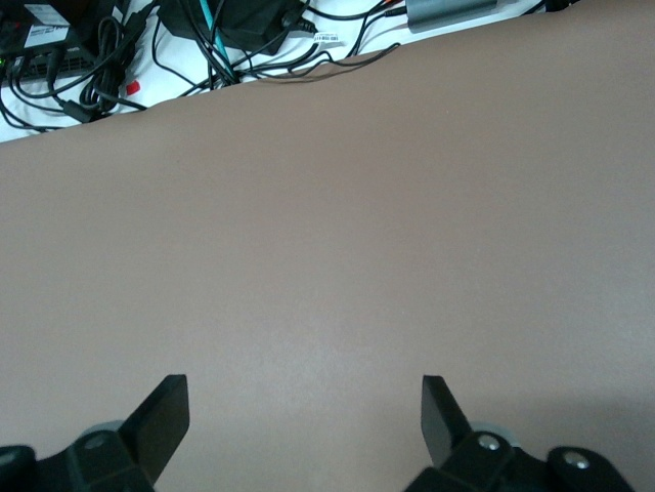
* **the point at column 547, row 174 to the point at column 356, row 372 straight line (cm):** 23.8
* **the point at column 118, row 456 to the point at column 376, row 272 straight line (cm):** 27.6
* **the point at column 263, row 207 to the point at column 612, row 317 straight line (cm):** 31.9
* **the point at column 11, row 268 distance from viewpoint (cm):** 47.4
